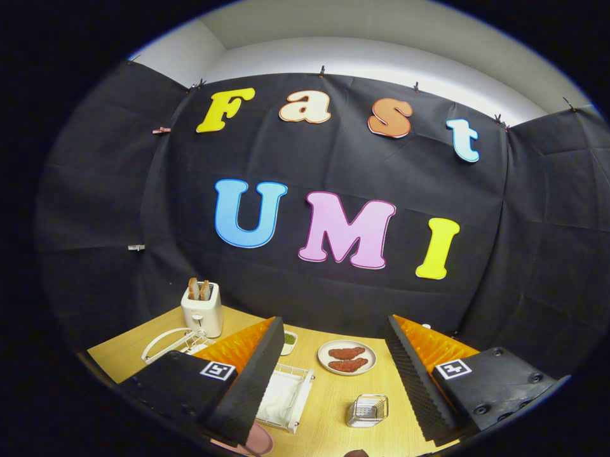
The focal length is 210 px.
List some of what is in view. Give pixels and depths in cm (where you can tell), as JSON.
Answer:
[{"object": "small metal wire basket", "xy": [368, 410]}, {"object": "pink plate", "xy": [260, 438]}, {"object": "white wire dish rack", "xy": [171, 343]}, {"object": "wooden table", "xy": [333, 406]}, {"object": "white toaster", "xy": [202, 308], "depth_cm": 55.2}, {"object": "white mesh basket", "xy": [287, 395]}]

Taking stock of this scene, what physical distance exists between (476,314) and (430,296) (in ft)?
1.16

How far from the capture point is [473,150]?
28.43 inches

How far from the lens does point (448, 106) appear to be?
73.0cm

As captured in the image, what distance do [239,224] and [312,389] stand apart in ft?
2.48

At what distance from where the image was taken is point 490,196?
0.72 metres

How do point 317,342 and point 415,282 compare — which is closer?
point 317,342

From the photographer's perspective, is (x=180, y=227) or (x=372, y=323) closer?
(x=372, y=323)

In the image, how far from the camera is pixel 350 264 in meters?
0.81

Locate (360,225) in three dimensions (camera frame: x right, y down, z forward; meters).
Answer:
(0.219, -0.017, 0.805)

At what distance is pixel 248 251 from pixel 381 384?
766 millimetres

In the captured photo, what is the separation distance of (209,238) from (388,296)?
85.1 cm

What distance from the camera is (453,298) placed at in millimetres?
758

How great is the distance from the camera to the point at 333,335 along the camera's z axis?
0.72 m

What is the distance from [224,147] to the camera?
876 mm

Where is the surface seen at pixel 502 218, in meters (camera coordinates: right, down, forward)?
(0.978, -0.074, 0.691)

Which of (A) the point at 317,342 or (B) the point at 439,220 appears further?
(B) the point at 439,220

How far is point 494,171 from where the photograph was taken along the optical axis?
0.70m
